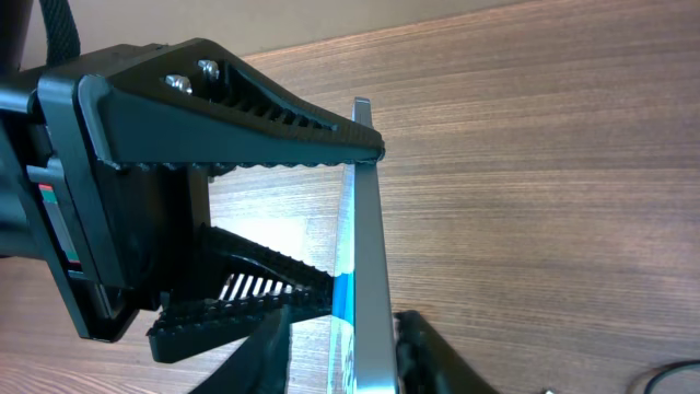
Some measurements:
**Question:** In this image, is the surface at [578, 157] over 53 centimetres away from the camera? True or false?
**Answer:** False

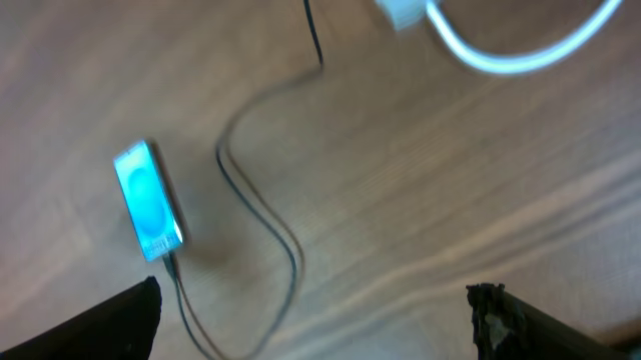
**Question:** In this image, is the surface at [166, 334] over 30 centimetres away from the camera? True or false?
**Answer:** True

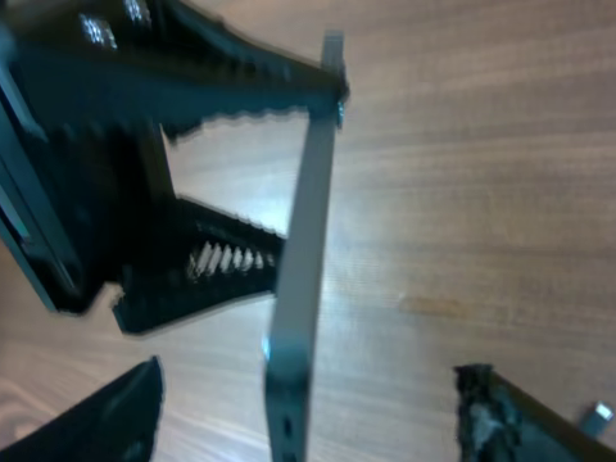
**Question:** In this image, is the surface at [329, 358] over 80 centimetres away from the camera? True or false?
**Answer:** False

